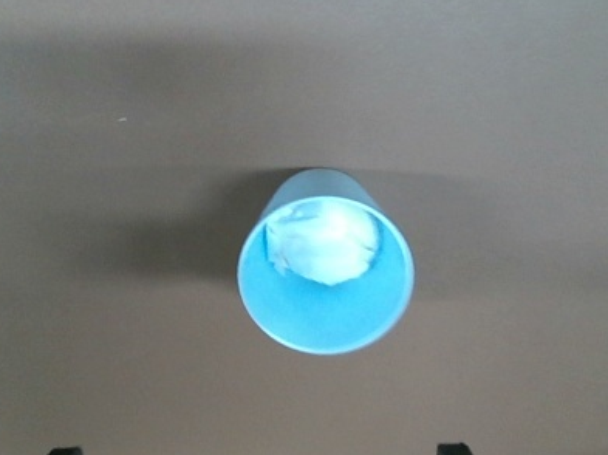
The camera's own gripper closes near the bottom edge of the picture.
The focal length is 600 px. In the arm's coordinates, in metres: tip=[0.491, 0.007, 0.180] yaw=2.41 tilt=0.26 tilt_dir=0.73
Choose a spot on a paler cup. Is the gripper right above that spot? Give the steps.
Paler cup: pixel (325, 260)
Spot straight below the gripper: (286, 242)
Gap right in the image ≈ 0.019 m
Gap up in the image ≈ -0.010 m
Image right, in the arm's axes = (cos(yaw), sin(yaw)) = (cos(2.41), sin(2.41)) = (-0.744, 0.668)
Image up, in the arm's axes = (-sin(yaw), cos(yaw)) = (-0.668, -0.744)
Move = gap right · image right + gap up · image up = 0.019 · (-0.744, 0.668) + (-0.010) · (-0.668, -0.744) = (-0.007, 0.020) m
Goal = tip + move = (0.491, 0.007) + (-0.007, 0.020) = (0.484, 0.027) m
Length of the move = √((-0.007)² + 0.020²) = 0.021 m
Lined up (within 0.02 m)? 0.021 ≥ 0.02, so no
